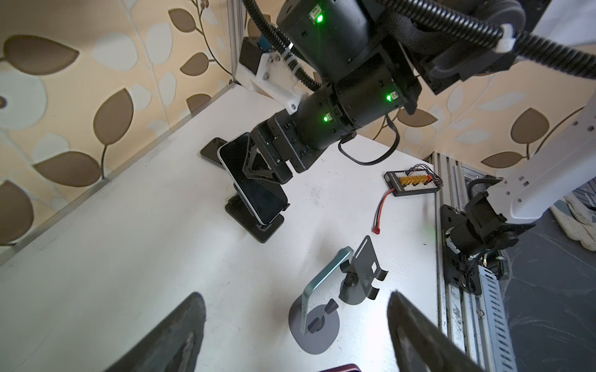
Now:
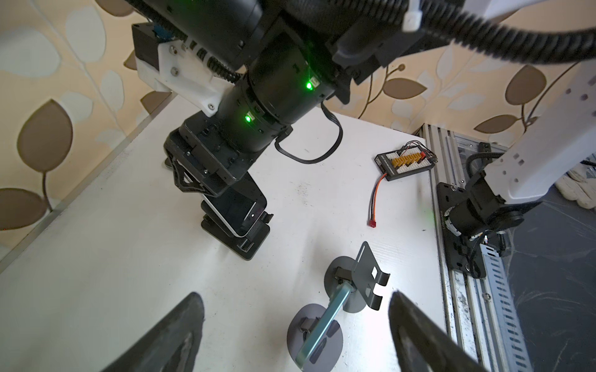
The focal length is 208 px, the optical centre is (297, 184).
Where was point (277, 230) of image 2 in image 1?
[289, 222]
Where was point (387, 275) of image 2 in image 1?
[385, 272]
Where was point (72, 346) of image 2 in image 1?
[108, 287]
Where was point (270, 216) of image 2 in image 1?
[287, 205]
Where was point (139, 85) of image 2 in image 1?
[189, 87]
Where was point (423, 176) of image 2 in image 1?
[428, 197]
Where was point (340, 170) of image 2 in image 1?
[351, 181]
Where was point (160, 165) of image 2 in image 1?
[195, 154]
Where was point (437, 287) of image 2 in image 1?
[432, 297]
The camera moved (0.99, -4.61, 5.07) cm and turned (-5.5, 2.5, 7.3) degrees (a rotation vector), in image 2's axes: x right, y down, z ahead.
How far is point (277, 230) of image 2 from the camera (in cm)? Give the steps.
Match in image 1: (289, 222)
Lens distortion: small
With the camera's turn undone = (289, 222) rotated by (5.5, -2.5, -7.3) degrees = (284, 203)
Shift in y = 203 - 230 = -27 px
Pixels from centre = 203 - 184 = 19 px
Depth = (focal length * move down - pixels from centre * move ahead) / shift = (208 * (-4.61) - 19 * 5.07) / (-27) = (-958.88 - 96.33) / (-27) = -1055.21 / (-27) = 39.1 cm
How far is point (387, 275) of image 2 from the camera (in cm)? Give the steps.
Match in image 1: (385, 272)
Lens distortion: small
With the camera's turn undone = (385, 272) rotated by (5.5, -2.5, -7.3) degrees = (381, 237)
Shift in y = 237 - 275 = -38 px
Pixels from centre = 237 - 184 = 53 px
Depth = (focal length * move down - pixels from centre * move ahead) / shift = (208 * (-4.61) - 53 * 5.07) / (-38) = (-958.88 - 268.71) / (-38) = -1227.59 / (-38) = 32.3 cm
